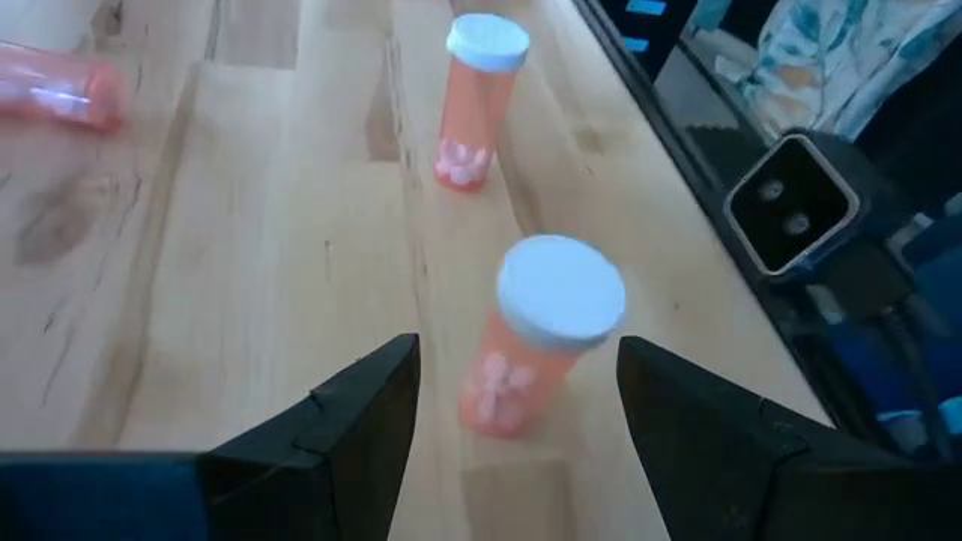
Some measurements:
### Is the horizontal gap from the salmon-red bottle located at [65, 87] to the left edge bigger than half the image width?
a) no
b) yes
a

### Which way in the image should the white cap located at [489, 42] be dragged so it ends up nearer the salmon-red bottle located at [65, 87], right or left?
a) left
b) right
a

